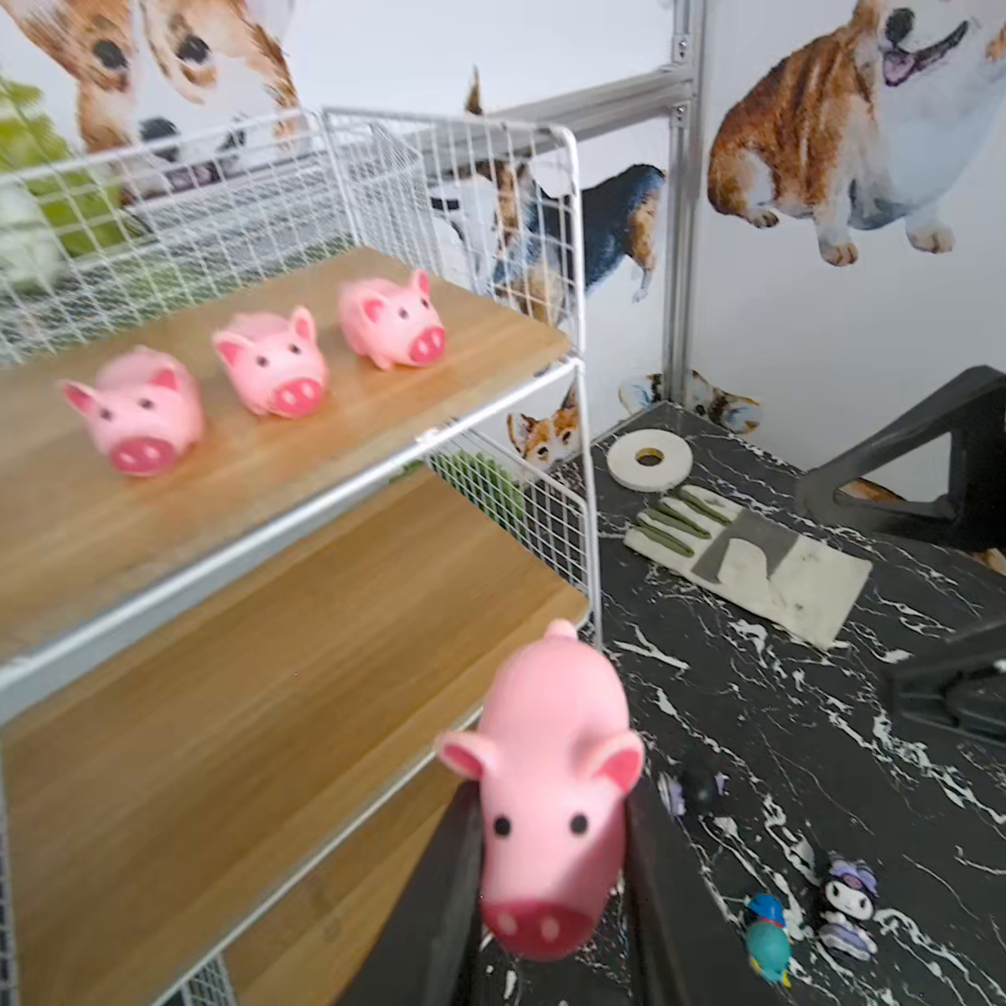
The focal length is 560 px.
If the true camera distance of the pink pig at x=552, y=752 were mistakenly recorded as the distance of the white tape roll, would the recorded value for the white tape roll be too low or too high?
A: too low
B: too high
A
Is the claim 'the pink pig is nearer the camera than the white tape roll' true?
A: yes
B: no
A
